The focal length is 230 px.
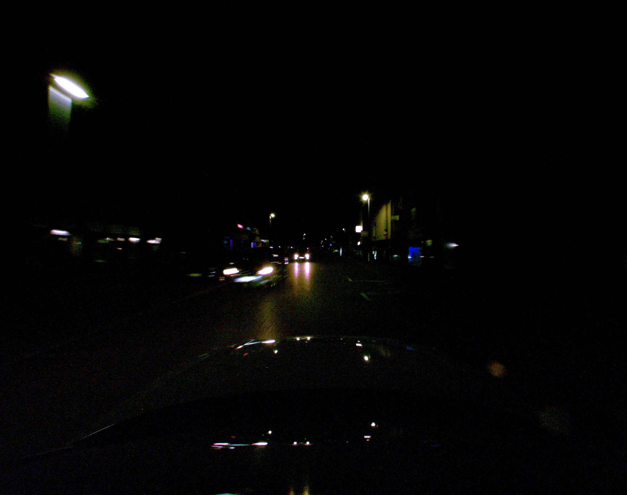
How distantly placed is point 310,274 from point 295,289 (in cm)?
491

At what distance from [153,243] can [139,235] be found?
5309 mm

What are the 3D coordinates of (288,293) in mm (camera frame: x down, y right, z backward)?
(1618, -1020, -8082)

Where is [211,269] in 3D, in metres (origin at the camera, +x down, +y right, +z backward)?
(0.99, -4.64, -10.25)

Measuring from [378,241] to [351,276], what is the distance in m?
12.4

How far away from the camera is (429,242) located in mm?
13438

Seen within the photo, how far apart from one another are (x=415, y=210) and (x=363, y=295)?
1035 cm

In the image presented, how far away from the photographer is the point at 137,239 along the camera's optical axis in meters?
16.3

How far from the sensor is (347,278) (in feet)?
38.9

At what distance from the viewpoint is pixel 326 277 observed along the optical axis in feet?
41.5

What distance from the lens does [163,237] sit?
1835 centimetres

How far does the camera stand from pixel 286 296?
765cm

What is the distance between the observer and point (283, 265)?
10.8 m

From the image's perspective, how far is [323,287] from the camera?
9.25 metres

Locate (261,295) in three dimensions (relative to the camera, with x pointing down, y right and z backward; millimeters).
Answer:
(1632, -1892, -7870)

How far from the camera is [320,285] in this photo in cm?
987

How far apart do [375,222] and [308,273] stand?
43.8 ft

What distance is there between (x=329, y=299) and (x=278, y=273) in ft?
11.7
